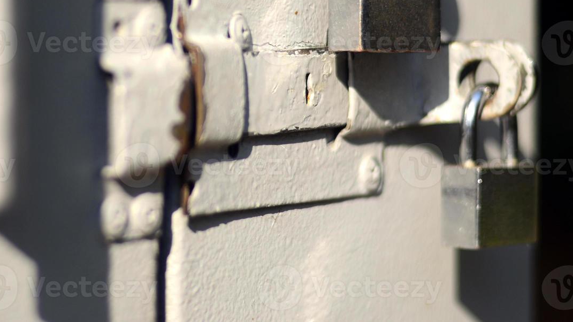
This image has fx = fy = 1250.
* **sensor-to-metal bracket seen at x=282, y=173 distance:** 0.548 m
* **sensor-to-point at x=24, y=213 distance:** 0.472 m
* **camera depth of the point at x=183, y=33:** 0.509 m
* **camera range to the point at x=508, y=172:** 0.584 m
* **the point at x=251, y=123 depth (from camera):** 0.528 m
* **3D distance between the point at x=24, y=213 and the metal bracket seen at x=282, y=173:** 0.129 m
